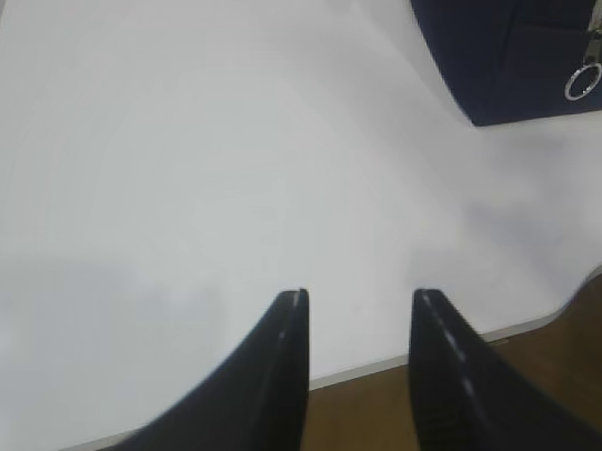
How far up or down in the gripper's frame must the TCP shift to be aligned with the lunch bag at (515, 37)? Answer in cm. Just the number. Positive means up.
3.2
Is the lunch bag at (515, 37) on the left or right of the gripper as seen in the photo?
right
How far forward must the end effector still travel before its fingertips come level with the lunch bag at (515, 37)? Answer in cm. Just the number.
29.1
